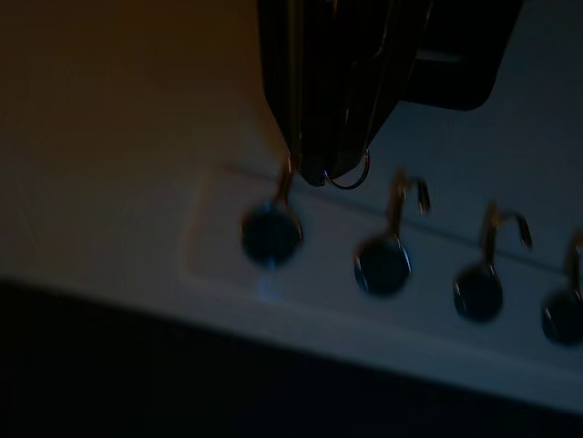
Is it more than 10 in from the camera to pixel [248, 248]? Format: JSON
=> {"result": false}
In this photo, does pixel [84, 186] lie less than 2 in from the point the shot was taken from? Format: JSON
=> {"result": false}
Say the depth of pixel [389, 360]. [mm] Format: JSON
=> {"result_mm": 144}
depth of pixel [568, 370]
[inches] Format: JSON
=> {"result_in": 6.2}
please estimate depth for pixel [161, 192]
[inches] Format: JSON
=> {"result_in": 4.9}
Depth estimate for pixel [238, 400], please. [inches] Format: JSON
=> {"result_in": 5.4}
